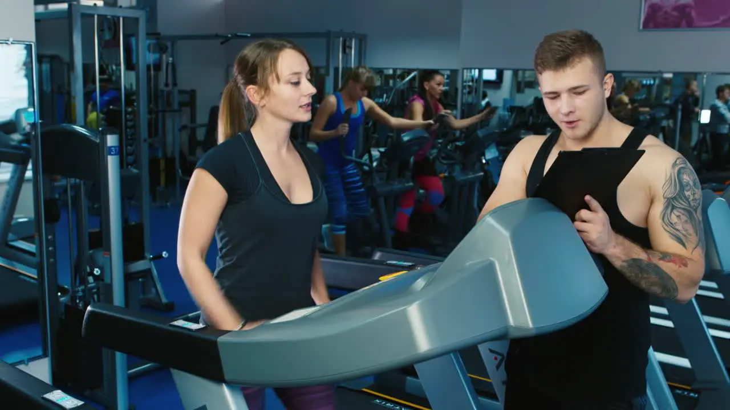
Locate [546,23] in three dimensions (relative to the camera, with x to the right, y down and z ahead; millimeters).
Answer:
(1759, -1770, 6832)

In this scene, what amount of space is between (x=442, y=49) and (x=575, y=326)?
25.4 feet

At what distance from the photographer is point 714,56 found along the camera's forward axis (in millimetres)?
6031

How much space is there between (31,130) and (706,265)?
8.32ft

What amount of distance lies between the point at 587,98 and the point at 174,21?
9.56 metres

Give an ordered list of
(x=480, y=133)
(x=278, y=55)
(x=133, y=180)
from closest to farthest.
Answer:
(x=278, y=55)
(x=133, y=180)
(x=480, y=133)

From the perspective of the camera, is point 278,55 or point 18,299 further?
point 18,299

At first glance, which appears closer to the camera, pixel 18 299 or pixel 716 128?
pixel 18 299

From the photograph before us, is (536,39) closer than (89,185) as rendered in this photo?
No

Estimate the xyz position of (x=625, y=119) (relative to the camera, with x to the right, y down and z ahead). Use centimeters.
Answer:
(243, -79, 654)

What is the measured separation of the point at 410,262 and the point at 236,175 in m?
1.21

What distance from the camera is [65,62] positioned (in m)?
7.89

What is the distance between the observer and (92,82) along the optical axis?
8281mm

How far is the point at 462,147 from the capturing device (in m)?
5.93

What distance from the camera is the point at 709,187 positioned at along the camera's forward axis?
477cm

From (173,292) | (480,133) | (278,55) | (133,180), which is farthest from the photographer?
(480,133)

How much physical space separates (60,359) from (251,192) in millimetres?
1986

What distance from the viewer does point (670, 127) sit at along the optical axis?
21.1ft

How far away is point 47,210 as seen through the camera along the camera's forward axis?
2971 millimetres

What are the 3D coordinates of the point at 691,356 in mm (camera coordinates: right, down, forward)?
(1274, 591, 2744)

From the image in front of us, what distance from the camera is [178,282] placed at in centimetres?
500

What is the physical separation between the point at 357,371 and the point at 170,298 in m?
3.99

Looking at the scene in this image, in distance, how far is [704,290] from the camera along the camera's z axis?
5008 mm
